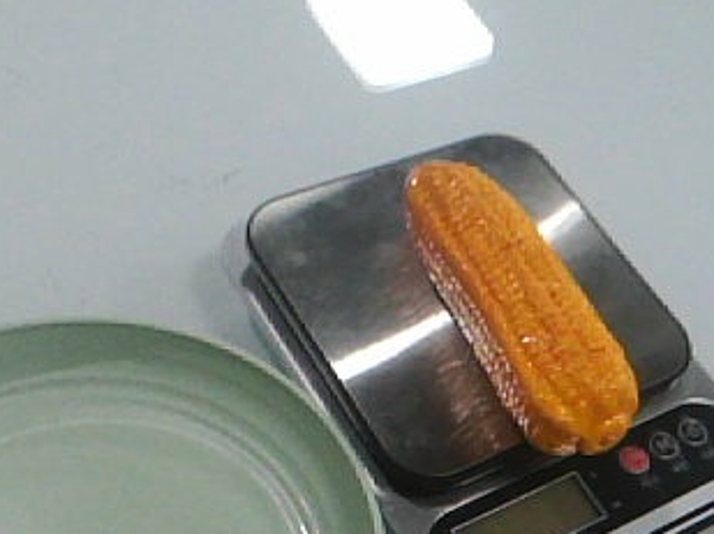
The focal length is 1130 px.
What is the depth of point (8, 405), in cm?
40.5
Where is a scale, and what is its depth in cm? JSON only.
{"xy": [518, 530], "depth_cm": 39.4}
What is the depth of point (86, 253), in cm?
46.8
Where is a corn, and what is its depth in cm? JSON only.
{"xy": [553, 361], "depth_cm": 37.5}
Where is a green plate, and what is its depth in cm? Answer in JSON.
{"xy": [31, 470], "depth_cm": 39.5}
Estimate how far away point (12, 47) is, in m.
0.534
